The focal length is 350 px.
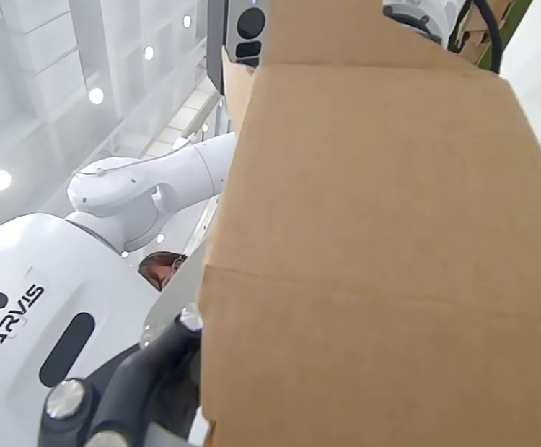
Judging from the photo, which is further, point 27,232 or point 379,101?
point 27,232

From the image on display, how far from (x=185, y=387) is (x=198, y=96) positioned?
7.031m

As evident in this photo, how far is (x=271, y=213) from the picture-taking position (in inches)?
2.93

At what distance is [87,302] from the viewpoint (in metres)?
0.326

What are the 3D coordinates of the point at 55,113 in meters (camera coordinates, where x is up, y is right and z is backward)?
(1.493, -2.940, -4.396)

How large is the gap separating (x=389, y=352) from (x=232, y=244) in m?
0.036

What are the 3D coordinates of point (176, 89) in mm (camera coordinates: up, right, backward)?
(2541, -1831, -6319)

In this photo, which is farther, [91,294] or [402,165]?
[91,294]

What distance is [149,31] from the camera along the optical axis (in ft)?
18.144

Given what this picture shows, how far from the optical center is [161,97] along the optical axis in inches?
239.47

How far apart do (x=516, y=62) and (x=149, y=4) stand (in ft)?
21.340

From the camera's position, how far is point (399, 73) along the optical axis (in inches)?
3.82

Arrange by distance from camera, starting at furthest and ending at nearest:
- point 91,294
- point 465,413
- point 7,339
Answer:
point 91,294, point 7,339, point 465,413

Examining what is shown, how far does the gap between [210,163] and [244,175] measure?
1.481 feet

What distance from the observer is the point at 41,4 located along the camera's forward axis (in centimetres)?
383.9

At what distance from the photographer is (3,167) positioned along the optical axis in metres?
3.945

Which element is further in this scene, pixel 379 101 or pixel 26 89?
pixel 26 89

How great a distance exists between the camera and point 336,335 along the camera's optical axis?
0.062m

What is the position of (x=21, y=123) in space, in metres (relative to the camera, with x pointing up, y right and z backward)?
(1.296, -3.233, -4.121)

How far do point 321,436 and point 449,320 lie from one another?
0.103 ft

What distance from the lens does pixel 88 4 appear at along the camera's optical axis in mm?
4336

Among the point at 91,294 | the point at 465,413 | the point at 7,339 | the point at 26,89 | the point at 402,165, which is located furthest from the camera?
the point at 26,89

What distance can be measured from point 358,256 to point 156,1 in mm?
6875
